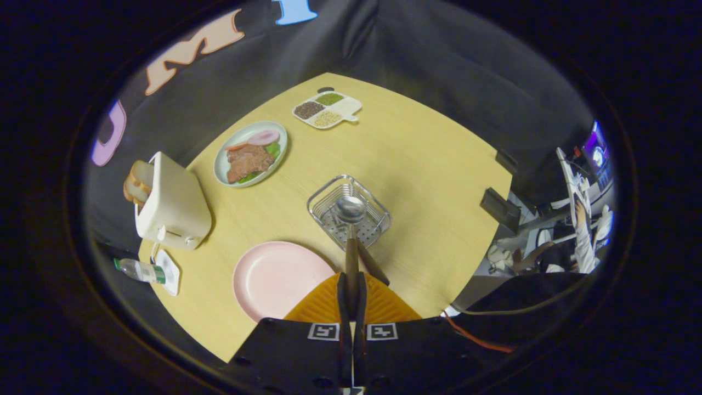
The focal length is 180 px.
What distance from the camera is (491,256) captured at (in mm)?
816

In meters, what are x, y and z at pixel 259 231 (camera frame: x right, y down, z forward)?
(-0.180, 0.057, 0.303)

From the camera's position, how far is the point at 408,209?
325 mm

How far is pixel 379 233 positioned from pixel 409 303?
156mm

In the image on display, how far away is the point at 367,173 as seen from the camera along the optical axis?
35.2 cm

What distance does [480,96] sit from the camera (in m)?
0.38

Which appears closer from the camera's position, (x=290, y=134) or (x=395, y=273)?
(x=395, y=273)

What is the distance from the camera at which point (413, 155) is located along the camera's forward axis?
0.37 m

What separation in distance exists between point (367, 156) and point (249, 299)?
15.87 inches

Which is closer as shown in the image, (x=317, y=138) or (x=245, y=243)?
(x=245, y=243)

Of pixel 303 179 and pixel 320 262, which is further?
pixel 303 179

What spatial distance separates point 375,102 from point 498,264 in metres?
1.14

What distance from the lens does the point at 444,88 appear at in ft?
1.57

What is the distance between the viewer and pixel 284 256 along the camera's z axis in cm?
27.9

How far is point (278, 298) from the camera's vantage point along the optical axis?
0.25 meters

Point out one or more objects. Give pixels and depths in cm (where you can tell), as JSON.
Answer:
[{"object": "water bottle", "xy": [138, 270]}, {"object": "pink plate", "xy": [274, 277], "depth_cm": 26.5}, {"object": "fork", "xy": [374, 265]}, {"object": "cream toaster", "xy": [174, 206]}, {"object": "spoon", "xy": [350, 209]}, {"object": "wire cutlery holder", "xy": [329, 200]}]

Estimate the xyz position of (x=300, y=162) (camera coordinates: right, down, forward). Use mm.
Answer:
(-115, -105, 359)

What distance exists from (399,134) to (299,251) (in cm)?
36.8
